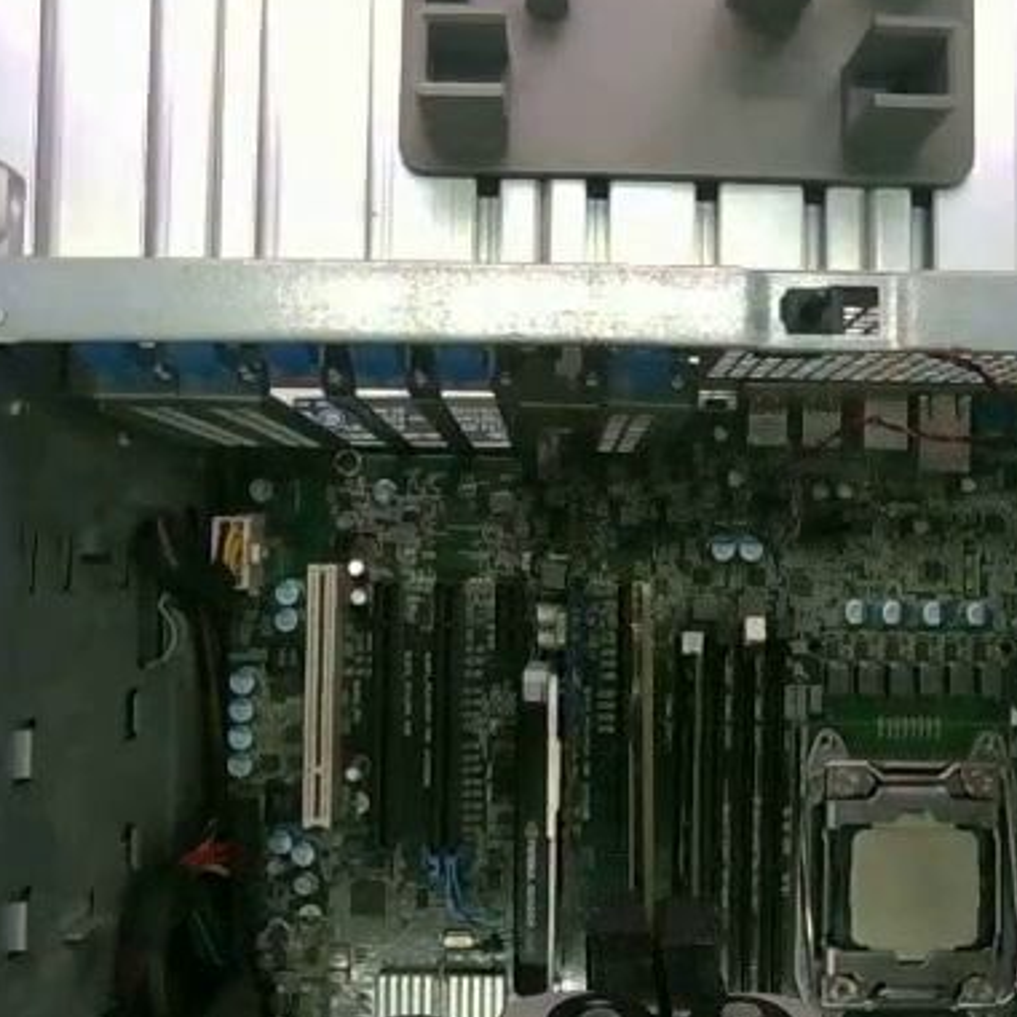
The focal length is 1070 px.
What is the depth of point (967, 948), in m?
0.353
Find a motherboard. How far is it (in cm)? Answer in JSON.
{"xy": [721, 667], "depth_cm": 35.7}
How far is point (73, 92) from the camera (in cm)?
38.2
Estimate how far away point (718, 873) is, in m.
0.356
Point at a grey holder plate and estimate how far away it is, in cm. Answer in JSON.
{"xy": [576, 41], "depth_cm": 38.0}
